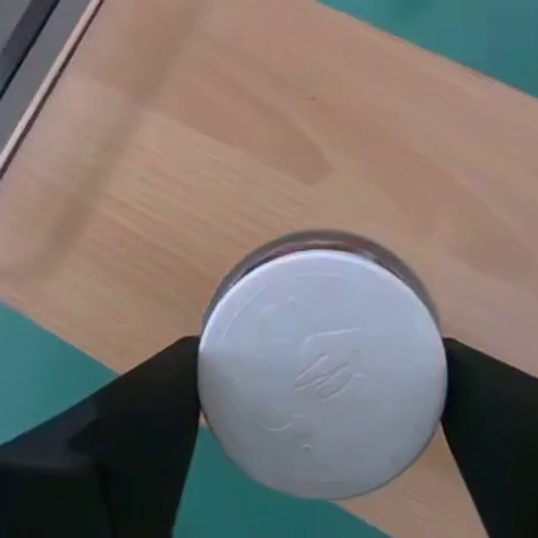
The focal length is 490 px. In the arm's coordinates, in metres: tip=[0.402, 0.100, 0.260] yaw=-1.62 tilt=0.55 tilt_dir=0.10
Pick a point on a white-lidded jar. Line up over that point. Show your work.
White-lidded jar: pixel (323, 392)
Where the gripper would land: (319, 357)
Offset right in the image ≈ 0.001 m
Offset up in the image ≈ -0.007 m
Image right, in the arm's axes = (cos(yaw), sin(yaw)) = (cos(-1.62), sin(-1.62)) = (-0.049, -0.999)
Image up, in the arm's axes = (-sin(yaw), cos(yaw)) = (0.999, -0.049)
Move = offset right × image right + offset up × image up = 0.001 × (-0.049, -0.999) + (-0.007) × (0.999, -0.049) = (-0.007, -0.001) m
Target = tip + move = (0.402, 0.100) + (-0.007, -0.001) = (0.395, 0.099) m
Distance to move = √((-0.007)² + (-0.001)²) = 0.007 m
Lined up to begin with (within 0.02 m)? 0.007 < 0.02, so yes
